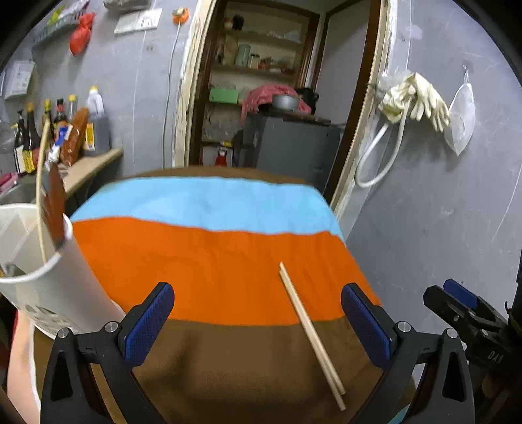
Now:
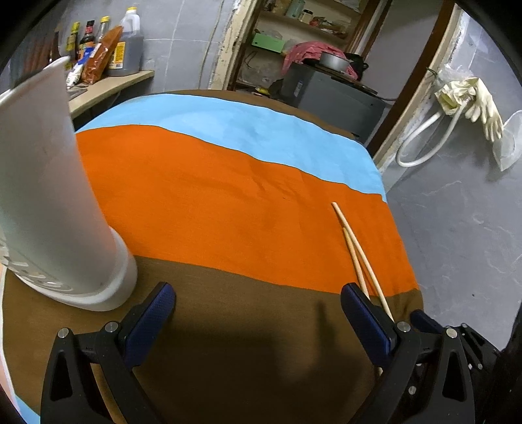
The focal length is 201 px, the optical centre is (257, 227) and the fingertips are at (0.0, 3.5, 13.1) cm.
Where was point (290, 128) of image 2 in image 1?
[238, 192]
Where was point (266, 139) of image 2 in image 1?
[217, 209]
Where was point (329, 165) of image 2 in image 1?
[274, 218]
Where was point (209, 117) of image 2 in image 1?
[169, 199]
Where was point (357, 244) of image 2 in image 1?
[297, 286]
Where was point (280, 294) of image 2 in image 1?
[231, 332]
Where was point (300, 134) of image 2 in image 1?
[247, 196]
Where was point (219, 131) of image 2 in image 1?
[178, 212]
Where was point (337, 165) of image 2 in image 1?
[283, 215]
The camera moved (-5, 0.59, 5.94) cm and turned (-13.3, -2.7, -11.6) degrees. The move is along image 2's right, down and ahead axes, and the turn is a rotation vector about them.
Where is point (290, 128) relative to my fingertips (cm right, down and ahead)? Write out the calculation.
In image 1: (238, 192)
Lens distortion: too large to triangulate
Depth by eye ≈ 29.9 cm
Right of the camera ≈ 5.3 cm
Down from the camera ≈ -16.3 cm
Offset = (right, down, depth) − fingertips = (5.3, -16.3, 29.9) − (0.0, 3.5, 13.1) = (5.3, -19.8, 16.8) cm
Would closing now pinch that exact spot? no
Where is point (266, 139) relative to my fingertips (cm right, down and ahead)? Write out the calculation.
In image 1: (217, 209)
Lens distortion: small
Without the rotation = (217, 209) rotated by (13.3, 2.7, 11.6) degrees = (234, 153)
Shift in x = 234 − 266 = -32 px
Pixels from centre = 234 − 257 = -23 px
Depth = (focal length × move right − pixels from centre × move ahead) ÷ shift = (201 × (-5) − (-23) × 5.94) ÷ (-32) = (-1005 − (-136.62)) ÷ (-32) = -868.38 ÷ (-32) = 27.1 cm
Right of the camera ≈ 1.2 cm
Down from the camera ≈ -12.7 cm
Offset = (right, down, depth) − fingertips = (1.2, -12.7, 27.1) − (0.0, 3.5, 13.1) = (1.2, -16.2, 14.0) cm
Would closing now pinch that exact spot? no
